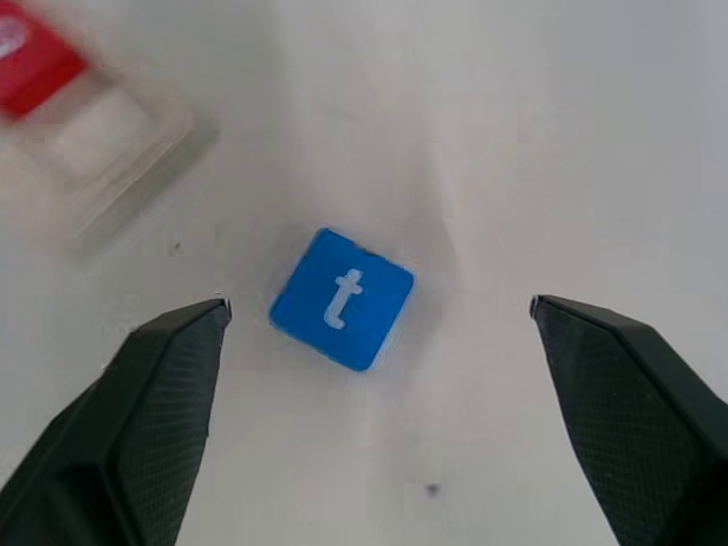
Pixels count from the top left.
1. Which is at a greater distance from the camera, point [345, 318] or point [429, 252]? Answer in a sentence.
That's point [429, 252].
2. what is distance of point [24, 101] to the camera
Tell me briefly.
Somewhere near 14 cm.
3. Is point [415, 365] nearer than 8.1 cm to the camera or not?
no
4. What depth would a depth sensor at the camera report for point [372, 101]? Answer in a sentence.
The camera is 16 cm from point [372, 101].
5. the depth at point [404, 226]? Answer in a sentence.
It's roughly 16 cm from the lens.
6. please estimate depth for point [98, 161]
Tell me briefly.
Close to 14 cm.
